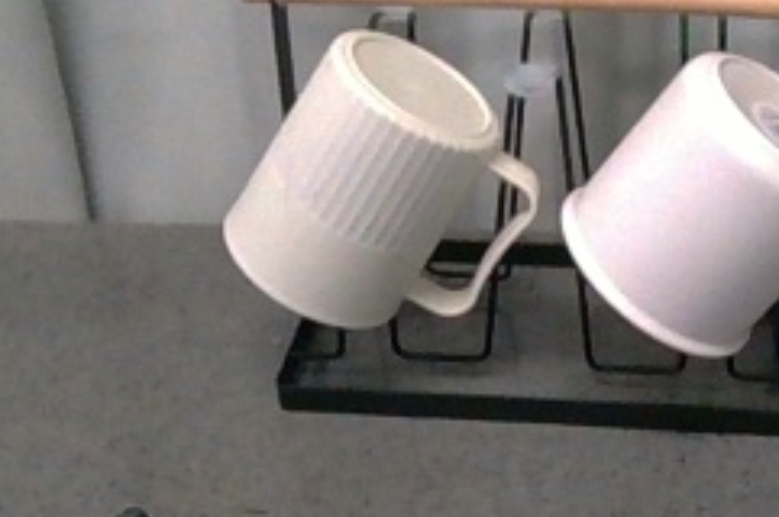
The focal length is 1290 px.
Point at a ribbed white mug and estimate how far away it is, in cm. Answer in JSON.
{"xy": [386, 140], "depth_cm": 48.2}
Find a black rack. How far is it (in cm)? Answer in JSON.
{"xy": [538, 353], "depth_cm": 60.1}
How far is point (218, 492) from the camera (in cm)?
52.5
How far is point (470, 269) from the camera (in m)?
0.62
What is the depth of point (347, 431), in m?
0.56
